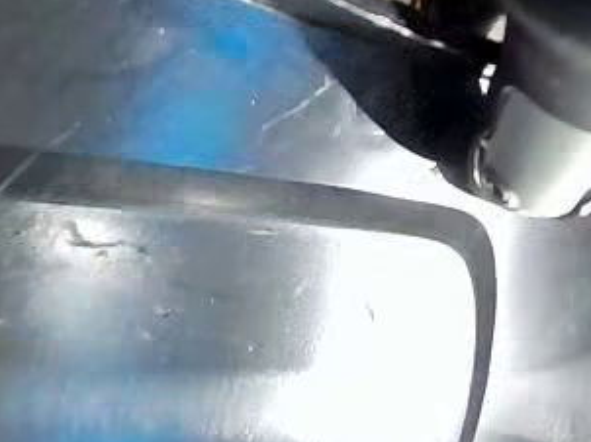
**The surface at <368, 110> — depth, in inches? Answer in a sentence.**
The surface at <368, 110> appears at a camera distance of 4 inches.

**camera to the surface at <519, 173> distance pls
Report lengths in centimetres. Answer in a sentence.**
The camera sees the surface at <519, 173> at a depth of 8 centimetres.

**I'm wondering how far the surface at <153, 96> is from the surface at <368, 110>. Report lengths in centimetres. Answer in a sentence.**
Going straight from the surface at <368, 110> to the surface at <153, 96> covers 3 centimetres.

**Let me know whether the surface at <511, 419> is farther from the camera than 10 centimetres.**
yep

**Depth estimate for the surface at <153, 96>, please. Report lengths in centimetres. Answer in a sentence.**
Along the camera's viewing axis, the surface at <153, 96> is 9 centimetres out.

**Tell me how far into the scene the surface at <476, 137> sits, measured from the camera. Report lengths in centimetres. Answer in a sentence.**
The surface at <476, 137> lies at roughly 10 centimetres from the camera.

